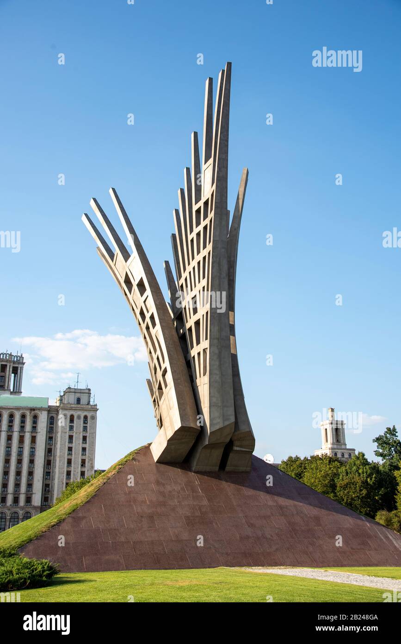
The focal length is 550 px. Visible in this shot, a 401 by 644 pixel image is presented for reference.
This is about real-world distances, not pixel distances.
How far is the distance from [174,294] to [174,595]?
16.1m

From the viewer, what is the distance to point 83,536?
1720 cm

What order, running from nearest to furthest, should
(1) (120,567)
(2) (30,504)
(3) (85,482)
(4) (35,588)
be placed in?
(4) (35,588) → (1) (120,567) → (3) (85,482) → (2) (30,504)

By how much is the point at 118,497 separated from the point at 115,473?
53.1 inches

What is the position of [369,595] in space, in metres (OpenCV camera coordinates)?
(3.28, 5.30, 10.61)

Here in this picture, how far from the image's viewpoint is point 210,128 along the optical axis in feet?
78.4

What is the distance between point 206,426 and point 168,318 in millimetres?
4923

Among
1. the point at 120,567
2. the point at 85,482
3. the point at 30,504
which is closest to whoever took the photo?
the point at 120,567

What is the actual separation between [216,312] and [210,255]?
225cm

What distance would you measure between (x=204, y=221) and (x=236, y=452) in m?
9.31

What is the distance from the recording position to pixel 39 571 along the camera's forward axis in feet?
38.0

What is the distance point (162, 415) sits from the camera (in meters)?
22.3

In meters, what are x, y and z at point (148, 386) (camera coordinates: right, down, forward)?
(-2.32, 2.84, 24.22)

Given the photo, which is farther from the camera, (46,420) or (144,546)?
(46,420)

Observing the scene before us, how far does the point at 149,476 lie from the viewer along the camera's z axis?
67.2 ft

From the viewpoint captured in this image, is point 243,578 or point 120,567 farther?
point 120,567

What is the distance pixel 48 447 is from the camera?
74.8 meters

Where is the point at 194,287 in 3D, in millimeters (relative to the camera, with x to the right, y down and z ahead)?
(-249, -1425, 22609)

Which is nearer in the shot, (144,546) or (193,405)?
(144,546)

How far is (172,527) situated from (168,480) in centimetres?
223

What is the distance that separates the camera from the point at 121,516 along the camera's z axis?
18422 millimetres

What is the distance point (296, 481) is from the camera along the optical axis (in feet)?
73.0

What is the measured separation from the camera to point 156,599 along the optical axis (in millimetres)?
9406
